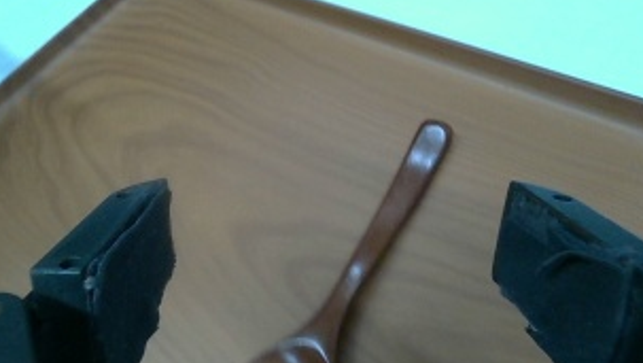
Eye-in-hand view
Point to the spoon.
column 349, row 285
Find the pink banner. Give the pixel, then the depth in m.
Pink banner not found.
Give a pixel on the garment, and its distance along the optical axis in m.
Can't see any garment.
